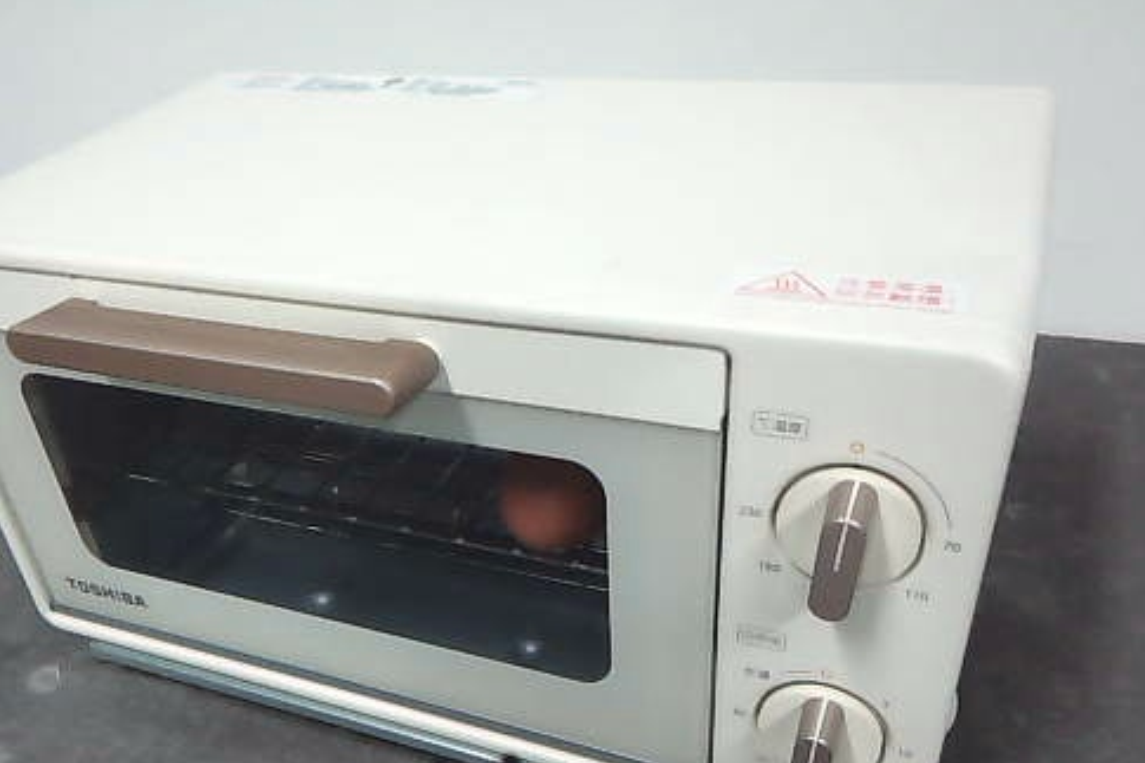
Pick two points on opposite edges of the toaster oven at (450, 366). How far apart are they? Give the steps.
Real span ~ 27.0 cm
Endpoints: (415, 745), (478, 80)
Span in pixels = sqrt((478 - 415)**2 + (745 - 80)**2) = 668 px
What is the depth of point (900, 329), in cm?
24.5
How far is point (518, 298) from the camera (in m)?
0.278
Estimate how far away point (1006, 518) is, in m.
0.510
